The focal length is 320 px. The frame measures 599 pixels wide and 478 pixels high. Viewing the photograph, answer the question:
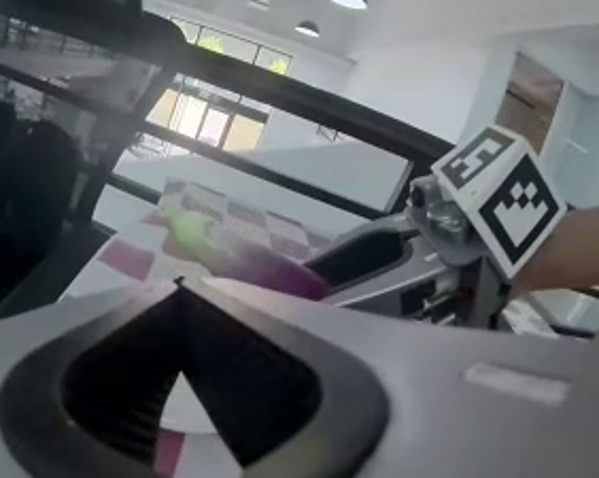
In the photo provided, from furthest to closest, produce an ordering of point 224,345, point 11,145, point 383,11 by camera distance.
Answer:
point 383,11, point 11,145, point 224,345

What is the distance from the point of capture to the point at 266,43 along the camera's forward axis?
5.48 m

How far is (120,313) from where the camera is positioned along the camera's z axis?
84 mm

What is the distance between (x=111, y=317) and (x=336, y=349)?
5.8 cm

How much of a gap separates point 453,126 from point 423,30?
171.5cm

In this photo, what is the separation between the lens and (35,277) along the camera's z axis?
0.28m

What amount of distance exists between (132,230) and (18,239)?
0.756ft

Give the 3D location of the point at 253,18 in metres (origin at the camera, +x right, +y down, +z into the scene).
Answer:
(-0.587, -4.068, 5.122)

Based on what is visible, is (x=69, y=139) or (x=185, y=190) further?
(x=185, y=190)

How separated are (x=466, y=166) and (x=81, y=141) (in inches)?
23.28

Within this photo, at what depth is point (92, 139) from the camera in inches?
19.41

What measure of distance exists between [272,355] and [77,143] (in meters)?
0.60

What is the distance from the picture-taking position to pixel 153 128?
0.70m

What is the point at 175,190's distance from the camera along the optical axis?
61.7 cm

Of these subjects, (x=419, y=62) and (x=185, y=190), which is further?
(x=419, y=62)

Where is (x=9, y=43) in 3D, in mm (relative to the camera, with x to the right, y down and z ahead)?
(-561, -366, 375)

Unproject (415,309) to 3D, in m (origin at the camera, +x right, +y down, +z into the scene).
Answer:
(0.081, 0.050, 0.246)

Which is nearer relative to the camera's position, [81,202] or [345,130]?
[81,202]

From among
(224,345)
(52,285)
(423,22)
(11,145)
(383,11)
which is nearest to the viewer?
(224,345)

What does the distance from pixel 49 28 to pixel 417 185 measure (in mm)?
670

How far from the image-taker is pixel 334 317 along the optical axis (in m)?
0.10

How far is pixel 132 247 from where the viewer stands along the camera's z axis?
1.352ft

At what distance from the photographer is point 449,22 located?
3701mm
